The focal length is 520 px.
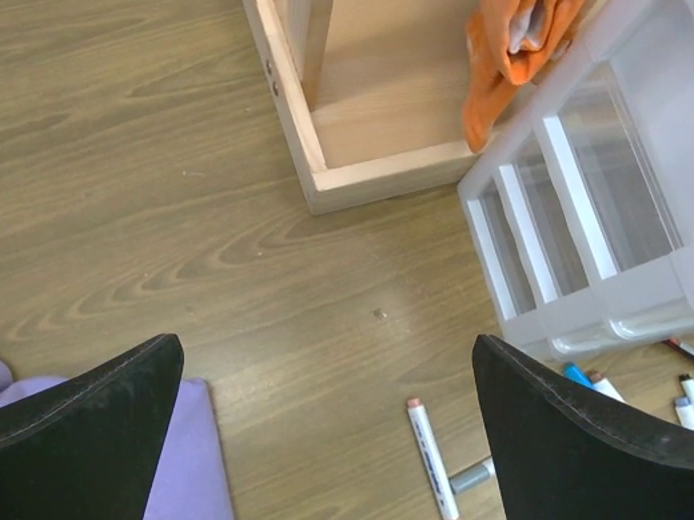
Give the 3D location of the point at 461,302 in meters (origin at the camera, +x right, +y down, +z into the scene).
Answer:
(0.097, 0.036, 0.442)

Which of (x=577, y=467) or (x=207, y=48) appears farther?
(x=207, y=48)

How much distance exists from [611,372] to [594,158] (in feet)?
0.72

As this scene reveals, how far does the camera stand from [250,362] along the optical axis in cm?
40.3

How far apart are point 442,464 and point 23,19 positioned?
517 millimetres

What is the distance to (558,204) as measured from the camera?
0.36 meters

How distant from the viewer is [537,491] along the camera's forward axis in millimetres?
100

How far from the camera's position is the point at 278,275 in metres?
0.43

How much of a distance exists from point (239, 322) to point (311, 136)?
155 mm

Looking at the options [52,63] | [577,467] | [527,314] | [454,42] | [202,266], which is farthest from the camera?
[454,42]

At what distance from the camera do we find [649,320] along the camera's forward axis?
289mm

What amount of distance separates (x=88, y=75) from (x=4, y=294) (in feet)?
0.65

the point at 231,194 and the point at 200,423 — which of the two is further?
the point at 231,194

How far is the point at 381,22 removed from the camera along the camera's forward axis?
1.666 feet

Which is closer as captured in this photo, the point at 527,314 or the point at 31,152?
the point at 527,314

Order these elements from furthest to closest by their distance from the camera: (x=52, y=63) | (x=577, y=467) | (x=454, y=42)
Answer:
(x=454, y=42), (x=52, y=63), (x=577, y=467)

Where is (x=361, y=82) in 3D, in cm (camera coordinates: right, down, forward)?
(1.3, -16.3, 48.5)

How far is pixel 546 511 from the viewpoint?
0.312 ft

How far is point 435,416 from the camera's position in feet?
1.35

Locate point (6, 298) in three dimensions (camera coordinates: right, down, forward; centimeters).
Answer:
(-25.8, 2.9, 39.1)

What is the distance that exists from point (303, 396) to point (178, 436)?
0.10 m

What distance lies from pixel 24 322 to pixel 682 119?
43.9 cm

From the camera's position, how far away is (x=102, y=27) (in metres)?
0.47
